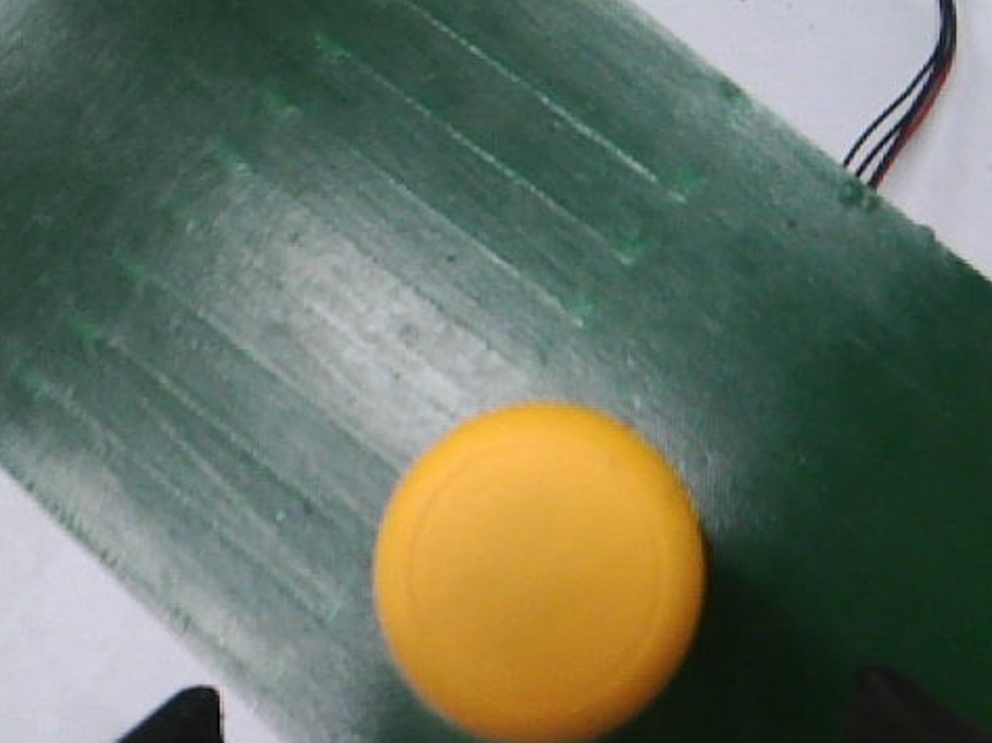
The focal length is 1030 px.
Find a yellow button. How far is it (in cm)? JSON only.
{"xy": [540, 551], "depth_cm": 11.9}
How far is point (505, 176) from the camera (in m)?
0.199
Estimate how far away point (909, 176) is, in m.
0.260
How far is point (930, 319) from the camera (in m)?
0.189
